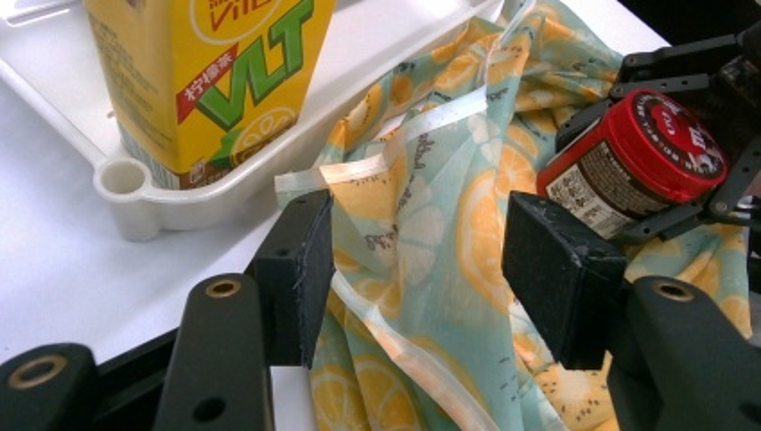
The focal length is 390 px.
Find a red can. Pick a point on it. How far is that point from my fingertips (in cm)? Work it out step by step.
Where the fingertips would meet: pixel (415, 222), depth ≈ 11.2 cm
Red can: pixel (643, 162), depth ≈ 18.0 cm
Ahead = object depth − fingertip depth = 18.0 − 11.2 = 6.8 cm
Right of the fingertips ≈ 11.3 cm
Down from the fingertips ≈ -2.7 cm
Distance = √(ahead² + right² + down²) = √(6.8² + 11.3² + (-2.7)²) = 13.5 cm
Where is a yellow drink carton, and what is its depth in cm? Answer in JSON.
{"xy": [210, 60], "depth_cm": 11.2}
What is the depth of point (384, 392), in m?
0.136
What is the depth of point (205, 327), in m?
0.060
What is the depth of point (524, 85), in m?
0.271
